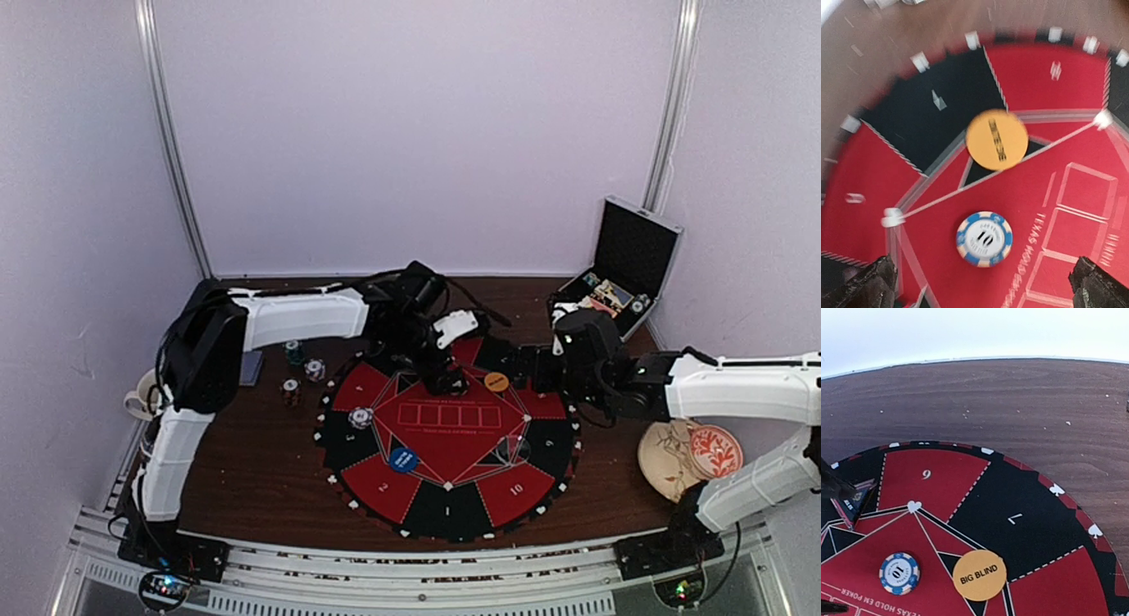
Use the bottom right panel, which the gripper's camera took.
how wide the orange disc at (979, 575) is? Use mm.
Approx. 49 millimeters
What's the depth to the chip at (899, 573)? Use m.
Approx. 0.251 meters
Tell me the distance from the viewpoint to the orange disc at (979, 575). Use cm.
Approx. 24.6 centimeters
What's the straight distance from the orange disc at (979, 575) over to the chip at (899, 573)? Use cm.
Approx. 7.6 centimeters
